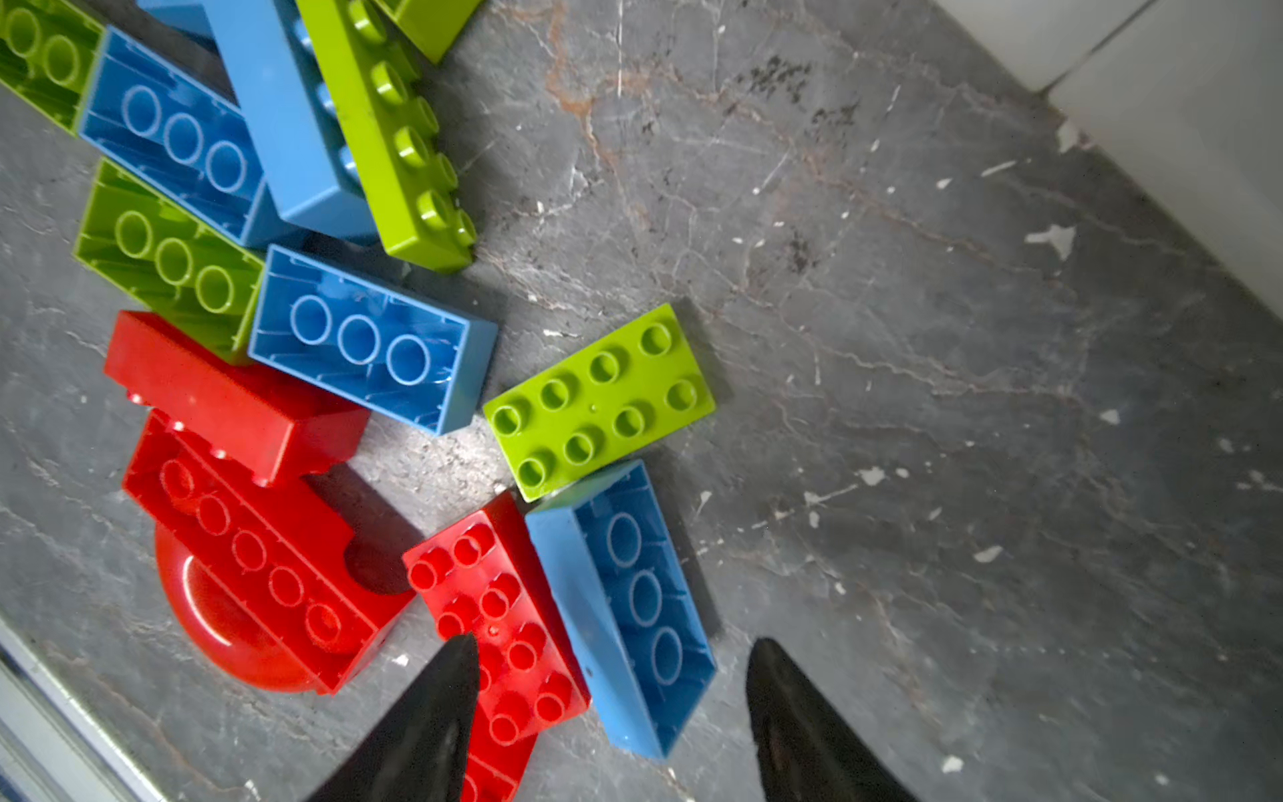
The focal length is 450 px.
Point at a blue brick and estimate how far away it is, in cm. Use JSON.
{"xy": [599, 532], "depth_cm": 11.8}
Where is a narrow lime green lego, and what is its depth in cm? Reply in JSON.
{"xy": [621, 393], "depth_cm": 12.9}
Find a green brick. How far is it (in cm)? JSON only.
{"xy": [144, 243], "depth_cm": 14.1}
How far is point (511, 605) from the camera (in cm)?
12.9
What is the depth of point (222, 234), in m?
0.13
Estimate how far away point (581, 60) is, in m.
0.13
